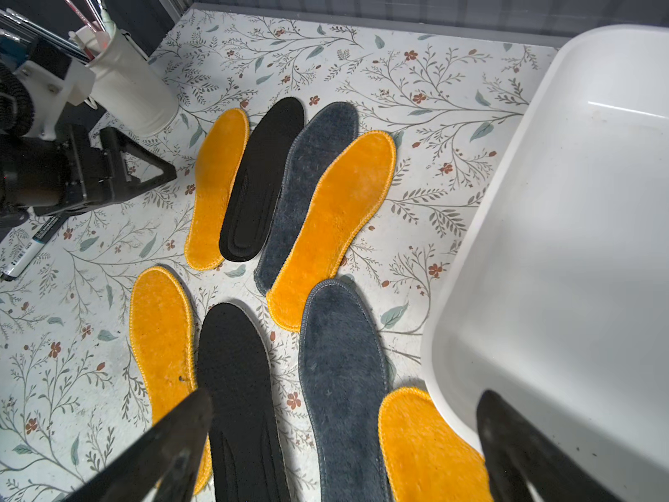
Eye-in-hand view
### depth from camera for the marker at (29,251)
43.1 cm from the camera.

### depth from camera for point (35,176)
23.9 cm from the camera.

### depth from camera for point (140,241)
39.7 cm from the camera.

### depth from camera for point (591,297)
23.0 cm from the camera.

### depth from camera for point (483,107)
32.5 cm from the camera.

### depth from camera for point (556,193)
26.5 cm from the camera.

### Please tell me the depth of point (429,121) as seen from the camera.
That's 33.8 cm.

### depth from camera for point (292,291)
Estimated at 29.9 cm.

